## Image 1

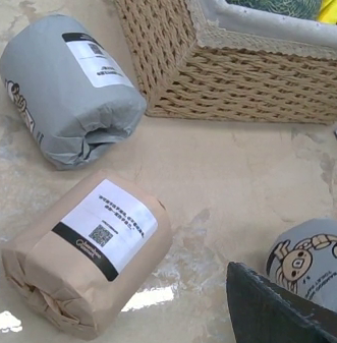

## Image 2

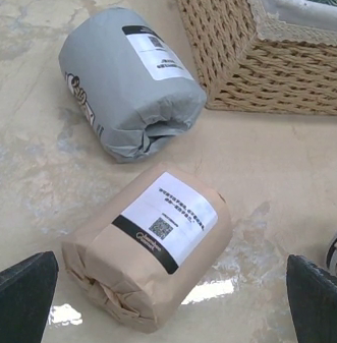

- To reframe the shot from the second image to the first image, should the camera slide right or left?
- right
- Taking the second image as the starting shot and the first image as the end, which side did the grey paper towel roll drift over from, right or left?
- right
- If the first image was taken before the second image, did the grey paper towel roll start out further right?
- no
